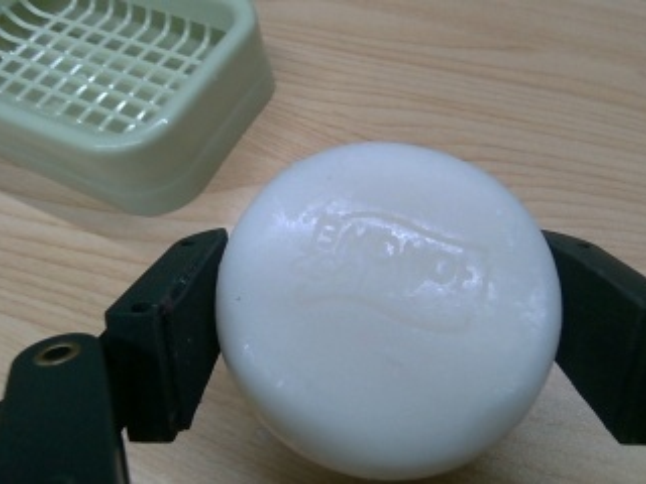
> Are the camera and the round white soap bar seen at (390, 325) separated by more than 9 cm? True or false?
False
> What depth would a depth sensor at the camera report for the dish seen at (99, 69) in centimeters? Number only.
17.3
> Give an estimate of the distance between the dish seen at (99, 69) and the round white soap bar seen at (390, 325). Use centimeters. Number only.
16.2
> For the log: distance between the surface at (178, 63) and the surface at (295, 128) in centimeters? Number only.
5.3
